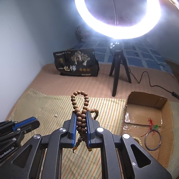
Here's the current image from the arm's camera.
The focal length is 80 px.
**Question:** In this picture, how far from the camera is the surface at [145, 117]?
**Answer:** about 23.4 cm

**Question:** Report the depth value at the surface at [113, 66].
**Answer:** about 35.6 cm

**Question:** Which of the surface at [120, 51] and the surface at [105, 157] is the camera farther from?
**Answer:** the surface at [120, 51]

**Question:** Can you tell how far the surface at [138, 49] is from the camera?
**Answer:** about 66.7 cm

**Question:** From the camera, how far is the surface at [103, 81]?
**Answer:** about 40.0 cm

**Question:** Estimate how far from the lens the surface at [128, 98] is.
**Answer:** about 26.5 cm

